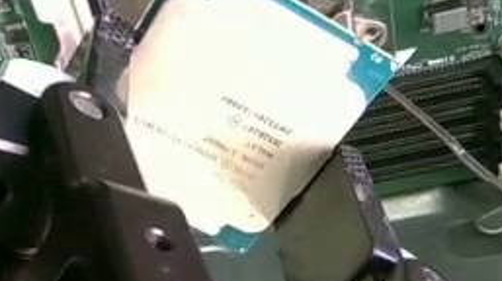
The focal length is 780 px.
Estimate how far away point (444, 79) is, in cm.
23.7
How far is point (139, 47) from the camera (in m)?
0.138
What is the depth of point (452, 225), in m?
0.258
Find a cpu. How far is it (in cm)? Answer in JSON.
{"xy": [256, 108], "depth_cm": 14.4}
